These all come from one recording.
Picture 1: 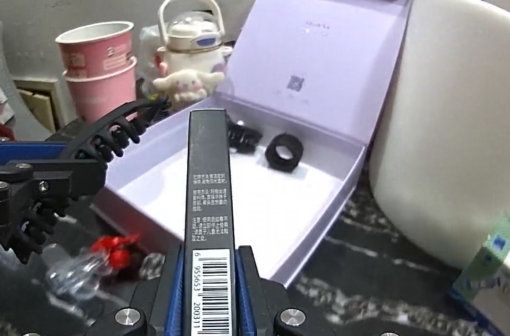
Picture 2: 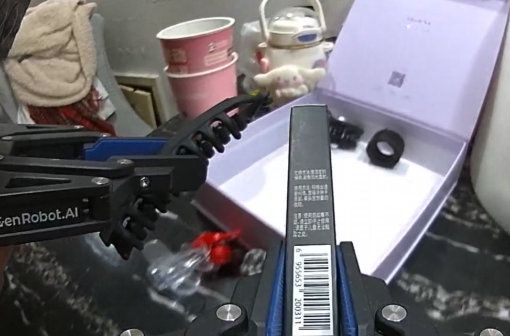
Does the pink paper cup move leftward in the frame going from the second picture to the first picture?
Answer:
yes
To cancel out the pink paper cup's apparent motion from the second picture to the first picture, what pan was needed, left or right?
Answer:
left
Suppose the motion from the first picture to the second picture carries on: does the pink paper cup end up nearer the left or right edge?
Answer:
right
